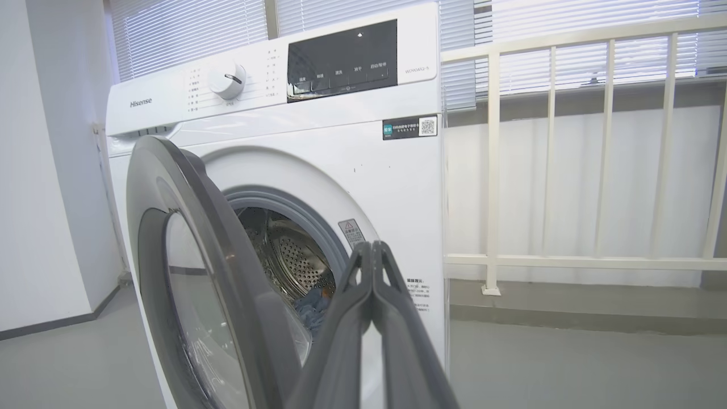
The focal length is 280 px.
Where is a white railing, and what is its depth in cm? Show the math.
Position in the image: (667, 264)
Endpoints: (574, 31), (600, 268)
Span in pixels = √((600 − 574)² + (268 − 31)²) = 238 px
True span ≈ 85.4 cm
Distance from the camera = focal length × true span / span in pixels = 280 × 85.4 / 238 = 100.5 cm
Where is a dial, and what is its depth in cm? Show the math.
Position in the image: (225, 75)
Endpoints: (226, 62), (226, 99)
Span in pixels = 99 − 62 = 37 px
True span ≈ 5.5 cm
Distance from the camera = focal length × true span / span in pixels = 280 × 5.5 / 37 = 41.6 cm
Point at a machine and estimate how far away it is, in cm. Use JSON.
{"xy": [284, 172], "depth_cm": 41.9}
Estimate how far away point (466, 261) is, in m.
1.114
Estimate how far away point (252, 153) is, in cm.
42.7
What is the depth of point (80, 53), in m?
1.377
